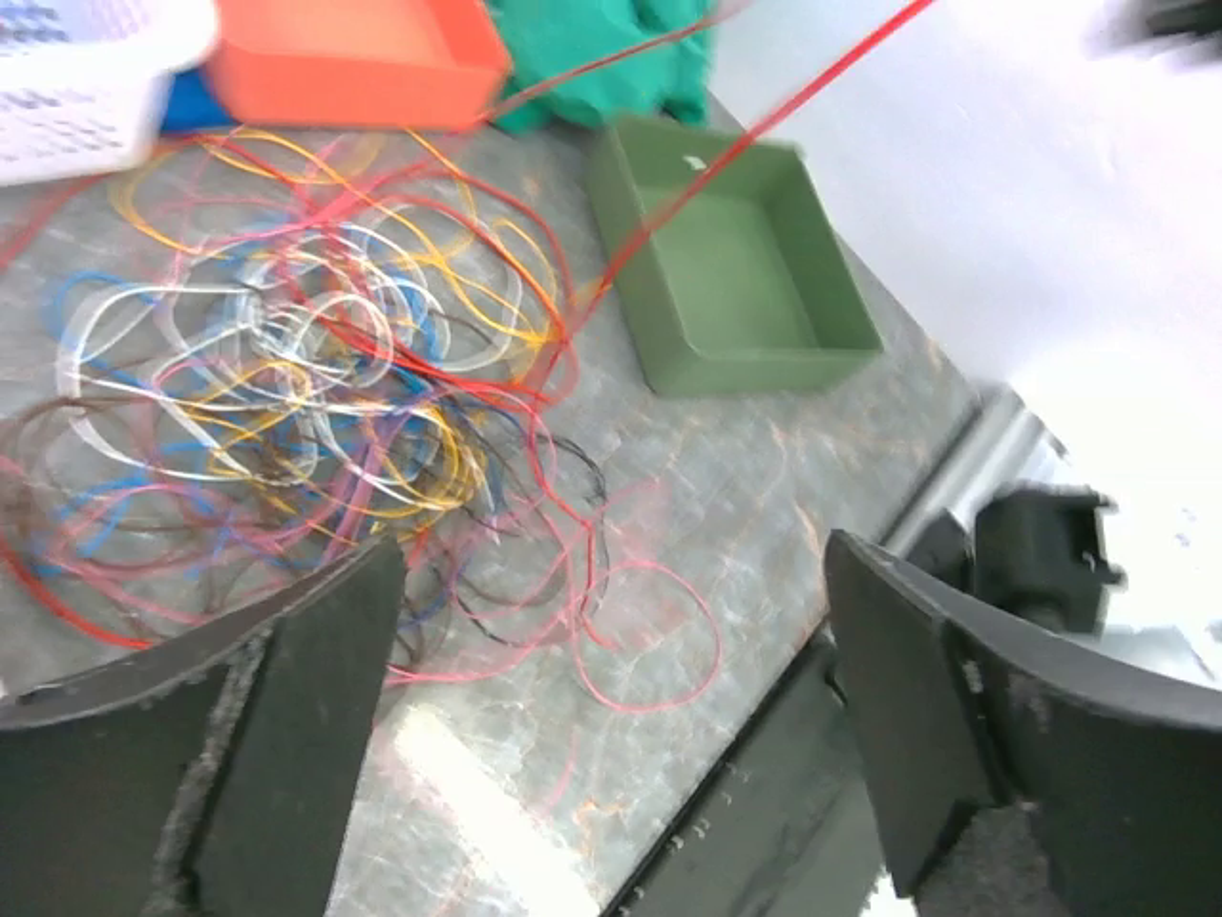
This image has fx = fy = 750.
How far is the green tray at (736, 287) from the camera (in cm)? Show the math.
Actual size ≈ 21.2 cm
Edges: (675, 124), (775, 391)
Size in pixels = √((775 - 675)² + (391 - 124)²) = 285 px
Distance = focal length × actual size / size in pixels = 750 × 21.2 / 285 = 55.8 cm
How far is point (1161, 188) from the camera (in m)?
0.57
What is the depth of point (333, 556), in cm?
37.5
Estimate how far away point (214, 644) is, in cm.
9.0
